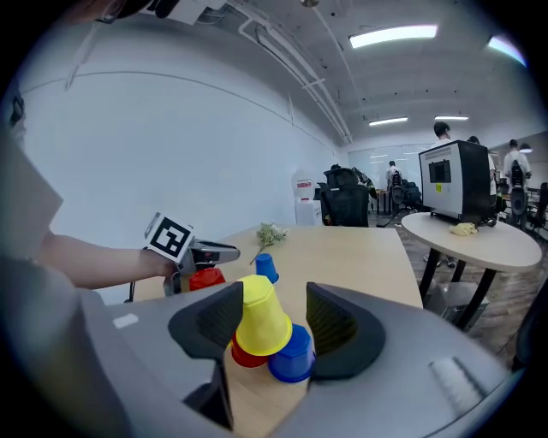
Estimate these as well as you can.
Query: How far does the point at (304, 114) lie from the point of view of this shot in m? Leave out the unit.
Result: 2.27
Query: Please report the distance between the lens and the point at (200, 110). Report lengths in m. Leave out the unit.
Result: 0.79
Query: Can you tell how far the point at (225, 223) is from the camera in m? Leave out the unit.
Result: 1.02
